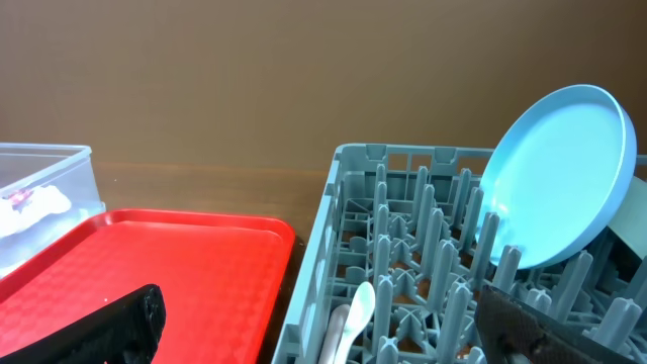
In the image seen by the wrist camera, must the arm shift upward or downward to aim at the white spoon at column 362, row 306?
down

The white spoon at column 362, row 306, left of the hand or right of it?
right

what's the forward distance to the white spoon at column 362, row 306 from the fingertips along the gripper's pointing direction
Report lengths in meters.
0.131m

